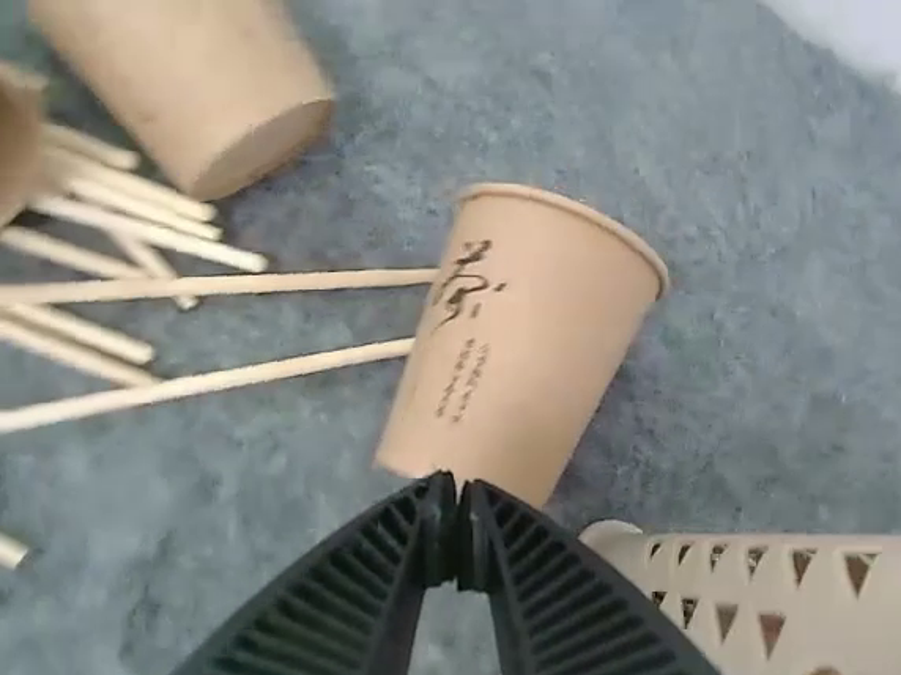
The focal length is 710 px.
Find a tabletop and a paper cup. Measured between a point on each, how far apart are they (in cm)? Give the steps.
Tabletop: pixel (819, 315), depth ≈ 31.1 cm
Paper cup: pixel (520, 337), depth ≈ 19.6 cm
Offset in the image plane ≈ 13.2 cm
Depth offset = 31.1 - 19.6 = 11.5 cm
Total distance = sqrt(offset in the image plane^2 + depth offset^2) = sqrt(13.2^2 + 11.5^2) = 17.5 cm
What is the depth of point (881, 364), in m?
0.318
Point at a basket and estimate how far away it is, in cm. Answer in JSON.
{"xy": [756, 604], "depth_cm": 15.2}
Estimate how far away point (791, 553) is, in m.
0.155
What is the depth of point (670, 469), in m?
0.272
